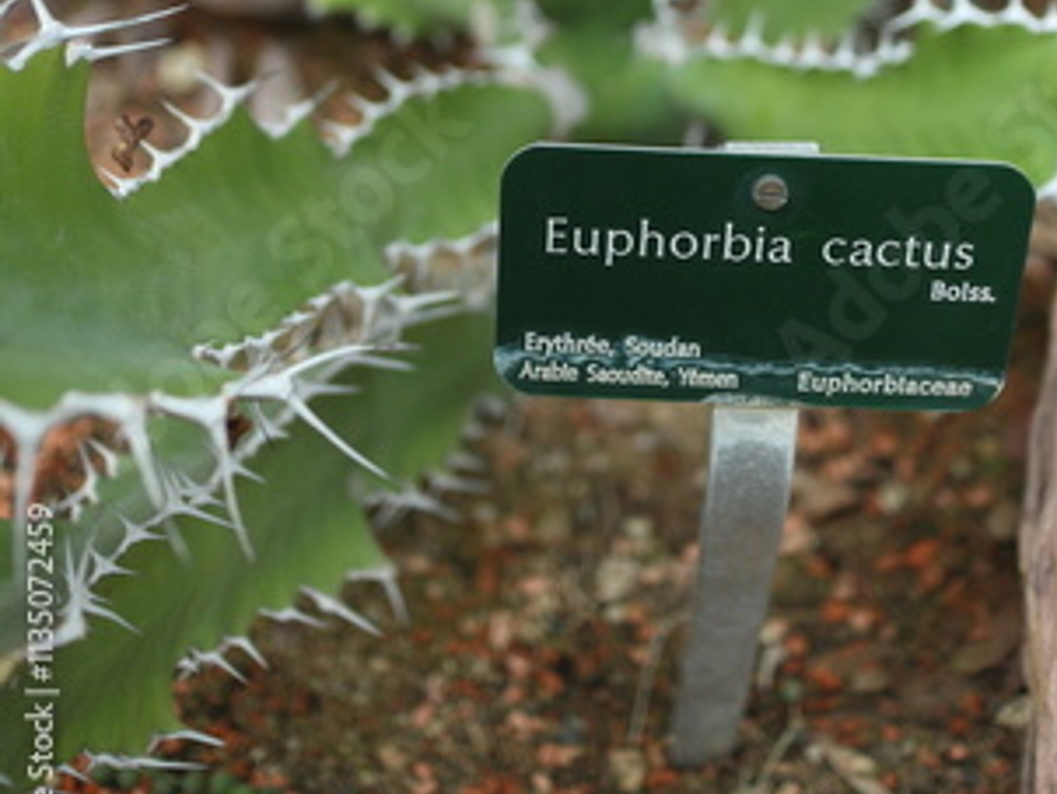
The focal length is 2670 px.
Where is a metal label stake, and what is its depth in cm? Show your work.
Position in the image: (733, 540)
Endpoints: (698, 764), (789, 141)
Size in pixels = √((789 - 698)² + (764 - 141)²) = 630 px
Physical size ≈ 12.0 cm
Depth = focal length · physical size / size in pixels = 2670 · 12.0 / 630 = 50.9 cm
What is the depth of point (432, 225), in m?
0.546
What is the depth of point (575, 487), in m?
0.609
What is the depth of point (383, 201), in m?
0.546
